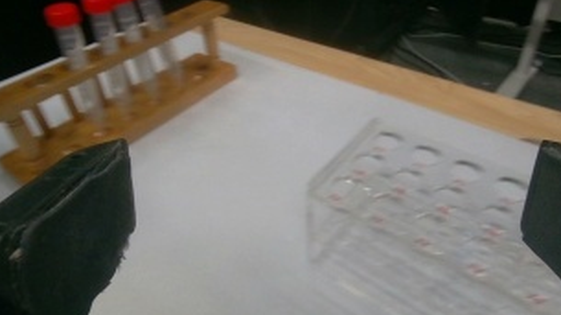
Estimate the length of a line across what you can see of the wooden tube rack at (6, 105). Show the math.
True size ≈ 21.6 cm
Opposite edges: (14, 137), (217, 47)
Size in pixels = √((217 − 14)² + (137 − 47)²) = 222 px
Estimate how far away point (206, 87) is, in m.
0.433
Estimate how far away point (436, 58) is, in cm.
176.3
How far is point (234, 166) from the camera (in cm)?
34.3
